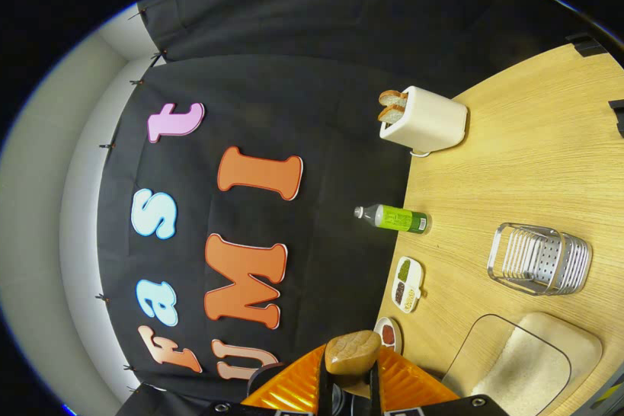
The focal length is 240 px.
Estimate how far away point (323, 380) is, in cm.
9.6
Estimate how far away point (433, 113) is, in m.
0.43
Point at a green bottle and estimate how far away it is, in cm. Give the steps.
Position in the image: (385, 216)
Endpoints: (354, 211), (426, 223)
Apparent span = √((426 − 354)² + (223 − 211)²) = 73 px
Real span ≈ 19.0 cm
Depth = focal length × real span ÷ apparent span = 240 × 19.0 ÷ 73 = 62.5 cm
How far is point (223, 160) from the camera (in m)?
0.73
